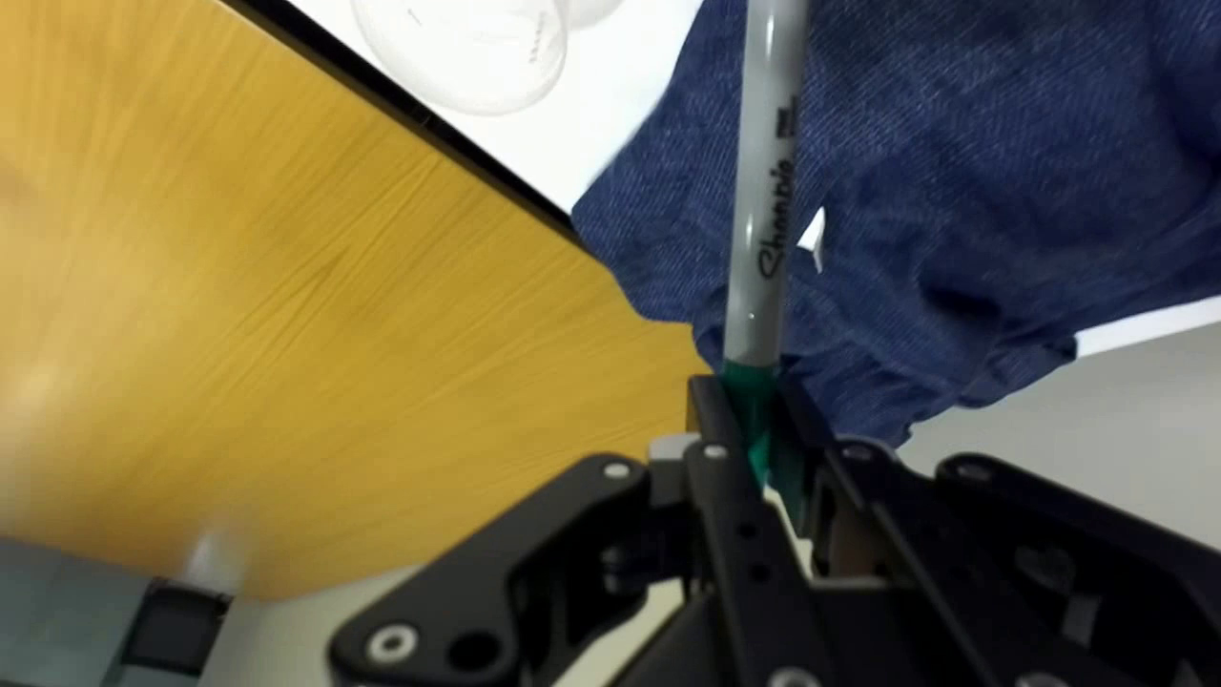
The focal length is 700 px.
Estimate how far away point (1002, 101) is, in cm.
30.0
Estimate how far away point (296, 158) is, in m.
0.526
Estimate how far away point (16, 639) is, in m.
3.261
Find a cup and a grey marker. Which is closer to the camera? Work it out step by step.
Cup: at (466, 56), depth ≈ 32.3 cm
Grey marker: at (762, 192), depth ≈ 14.6 cm
Depths: 14.6 < 32.3
Closer to the camera: grey marker
